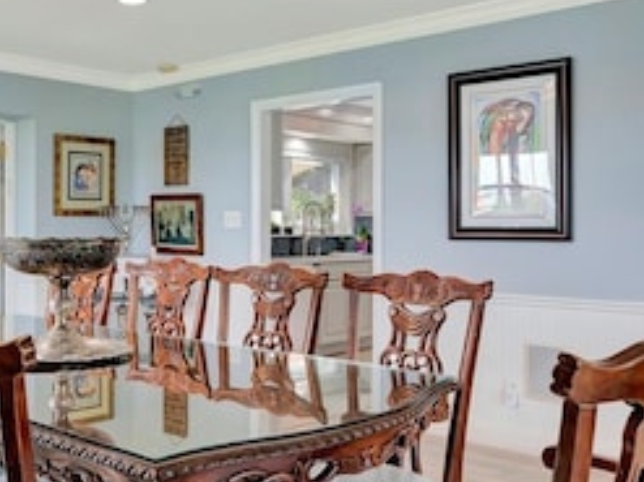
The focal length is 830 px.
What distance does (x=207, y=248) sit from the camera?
5938mm

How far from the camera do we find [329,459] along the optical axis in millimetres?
1740

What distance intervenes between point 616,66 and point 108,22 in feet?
8.73

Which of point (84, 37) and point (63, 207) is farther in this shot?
point (63, 207)

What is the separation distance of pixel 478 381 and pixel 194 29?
8.46 ft

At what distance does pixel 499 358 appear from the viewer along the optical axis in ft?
15.0

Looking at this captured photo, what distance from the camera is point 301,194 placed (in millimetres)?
9086

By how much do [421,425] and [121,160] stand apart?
4688 millimetres

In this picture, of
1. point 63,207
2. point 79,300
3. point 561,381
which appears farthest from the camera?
point 63,207

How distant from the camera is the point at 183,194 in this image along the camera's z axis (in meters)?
6.02

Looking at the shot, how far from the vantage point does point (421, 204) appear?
190 inches

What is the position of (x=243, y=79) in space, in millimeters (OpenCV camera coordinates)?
(-560, -1122, 5679)

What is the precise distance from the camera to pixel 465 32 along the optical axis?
4637 mm

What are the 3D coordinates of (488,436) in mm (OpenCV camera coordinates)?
(857, 1036, 4587)

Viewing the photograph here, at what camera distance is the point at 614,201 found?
13.7 feet

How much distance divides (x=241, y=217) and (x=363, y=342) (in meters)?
2.16

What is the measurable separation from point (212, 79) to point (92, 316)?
257 centimetres

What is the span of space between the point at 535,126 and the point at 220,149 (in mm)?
2283

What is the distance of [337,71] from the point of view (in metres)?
5.18

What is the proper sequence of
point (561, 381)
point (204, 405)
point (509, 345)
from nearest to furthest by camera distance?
point (561, 381) < point (204, 405) < point (509, 345)

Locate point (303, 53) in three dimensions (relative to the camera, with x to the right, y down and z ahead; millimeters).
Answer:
(-138, -1209, 5320)

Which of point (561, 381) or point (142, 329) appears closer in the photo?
point (561, 381)

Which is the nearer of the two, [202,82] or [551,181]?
[551,181]
